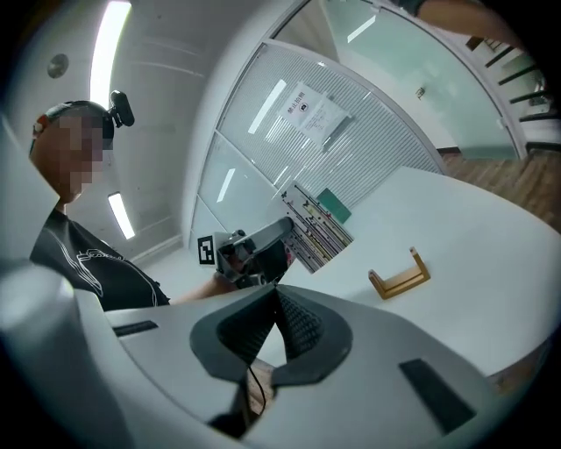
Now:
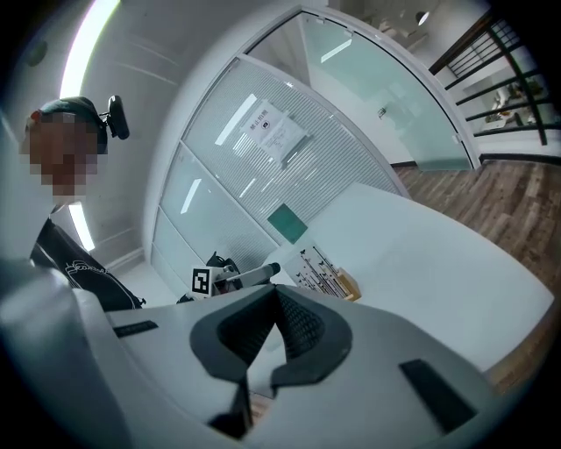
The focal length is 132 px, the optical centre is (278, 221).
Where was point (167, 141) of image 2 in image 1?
[202, 132]
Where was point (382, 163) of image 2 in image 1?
[428, 146]
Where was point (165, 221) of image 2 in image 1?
[203, 209]
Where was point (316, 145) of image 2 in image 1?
[359, 126]
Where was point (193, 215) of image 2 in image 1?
[230, 202]
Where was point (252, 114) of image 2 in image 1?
[288, 97]
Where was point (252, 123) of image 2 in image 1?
[289, 106]
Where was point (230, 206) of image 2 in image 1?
[269, 192]
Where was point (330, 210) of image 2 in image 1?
[377, 195]
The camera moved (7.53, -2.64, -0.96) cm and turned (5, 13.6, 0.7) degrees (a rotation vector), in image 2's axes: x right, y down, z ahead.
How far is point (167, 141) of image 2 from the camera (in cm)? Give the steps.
Match in image 1: (202, 132)
Lens distortion: too large to triangulate
Estimated depth ≈ 128.4 cm
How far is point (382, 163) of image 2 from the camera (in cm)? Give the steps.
Match in image 1: (428, 146)
Lens distortion: too large to triangulate
Estimated depth ≈ 78.0 cm
